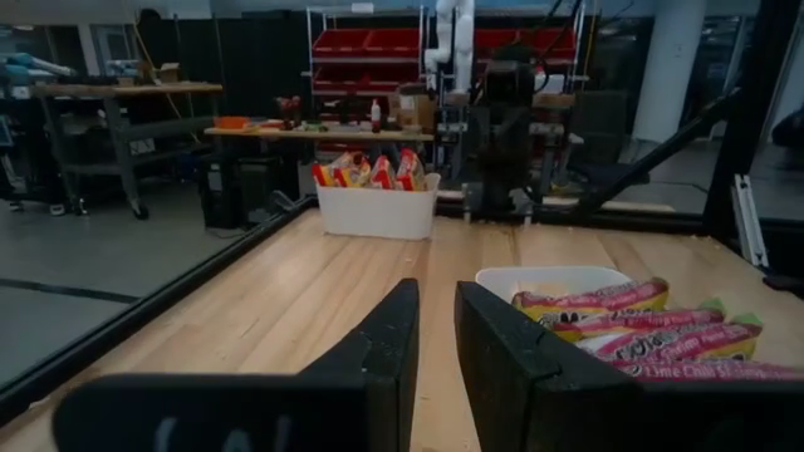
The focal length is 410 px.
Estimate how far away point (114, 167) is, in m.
3.047
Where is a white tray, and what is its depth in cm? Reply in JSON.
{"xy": [369, 212], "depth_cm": 65.1}
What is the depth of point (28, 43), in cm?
323.5
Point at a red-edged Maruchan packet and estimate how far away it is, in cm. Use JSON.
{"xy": [710, 369], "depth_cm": 20.2}
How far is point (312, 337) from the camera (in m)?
0.407
